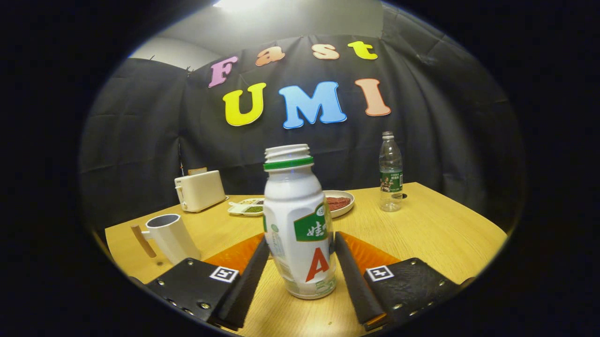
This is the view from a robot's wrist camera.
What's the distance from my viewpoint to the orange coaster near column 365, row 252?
9.5 centimetres
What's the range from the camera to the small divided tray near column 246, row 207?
48.2 centimetres
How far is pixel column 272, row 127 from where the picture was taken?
81.1 centimetres
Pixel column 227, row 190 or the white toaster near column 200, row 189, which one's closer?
the white toaster near column 200, row 189
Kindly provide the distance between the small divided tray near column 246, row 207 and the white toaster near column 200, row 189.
23.5 centimetres
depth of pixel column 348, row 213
40.9 centimetres
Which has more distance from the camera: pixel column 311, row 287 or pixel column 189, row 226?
pixel column 189, row 226
